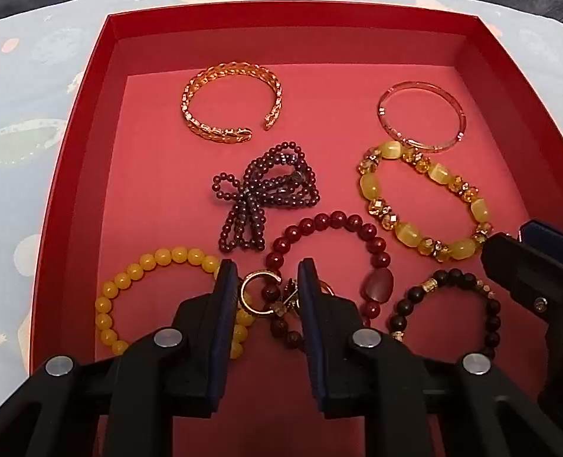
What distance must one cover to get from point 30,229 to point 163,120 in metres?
0.10

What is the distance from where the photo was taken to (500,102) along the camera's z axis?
0.622 feet

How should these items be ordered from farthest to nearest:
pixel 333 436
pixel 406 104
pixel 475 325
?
pixel 406 104 → pixel 475 325 → pixel 333 436

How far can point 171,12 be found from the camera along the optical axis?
169 mm

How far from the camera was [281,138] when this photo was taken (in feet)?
0.63

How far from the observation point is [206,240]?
165 mm

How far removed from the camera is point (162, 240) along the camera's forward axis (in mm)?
163

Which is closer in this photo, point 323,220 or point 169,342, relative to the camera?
point 169,342

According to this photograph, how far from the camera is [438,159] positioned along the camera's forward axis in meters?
0.19

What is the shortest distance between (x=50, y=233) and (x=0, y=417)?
0.267 feet

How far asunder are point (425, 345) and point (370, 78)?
164 millimetres

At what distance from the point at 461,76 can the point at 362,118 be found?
0.10m

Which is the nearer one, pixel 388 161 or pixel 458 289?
pixel 458 289

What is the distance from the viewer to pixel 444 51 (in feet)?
0.70

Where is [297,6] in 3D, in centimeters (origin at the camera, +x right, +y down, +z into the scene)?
(1.0, -12.4, 17.7)

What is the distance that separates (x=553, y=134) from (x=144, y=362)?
0.21 m

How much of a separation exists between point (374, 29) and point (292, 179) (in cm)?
11.4

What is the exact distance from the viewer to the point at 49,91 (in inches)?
7.87

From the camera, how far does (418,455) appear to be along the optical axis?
0.167 ft

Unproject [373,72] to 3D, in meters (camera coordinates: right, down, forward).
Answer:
(0.062, -0.101, 0.218)

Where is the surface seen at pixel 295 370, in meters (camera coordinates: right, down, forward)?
(0.006, 0.060, 0.144)

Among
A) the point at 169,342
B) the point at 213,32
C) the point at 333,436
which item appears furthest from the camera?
the point at 213,32

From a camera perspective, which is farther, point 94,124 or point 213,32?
point 213,32
